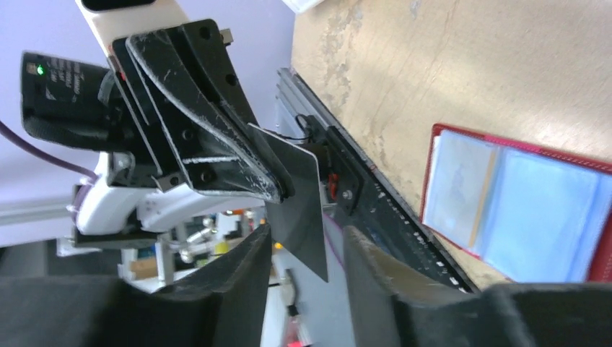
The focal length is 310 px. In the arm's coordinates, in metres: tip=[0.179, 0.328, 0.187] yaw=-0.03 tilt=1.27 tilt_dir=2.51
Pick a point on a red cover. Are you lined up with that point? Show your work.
Red cover: at (576, 160)
Where the gripper would land if it went straight down: (541, 197)
Gap right in the picture: about 0.012 m
Gap up in the picture: about 0.026 m
Picture right, in the arm's axes = (cos(yaw), sin(yaw)) = (cos(-0.03), sin(-0.03)) = (1.000, -0.030)
Picture up, in the arm's axes = (-sin(yaw), cos(yaw)) = (0.030, 1.000)
Move = gap right * picture right + gap up * picture up = 0.012 * (1.000, -0.030) + 0.026 * (0.030, 1.000) = (0.013, 0.026) m
New position = tip + move = (0.179, 0.328) + (0.013, 0.026) = (0.192, 0.354) m
Distance to move = sqrt(0.013^2 + 0.026^2) = 0.029 m
Lined up (within 0.02 m)? 0.029 >= 0.02, so no
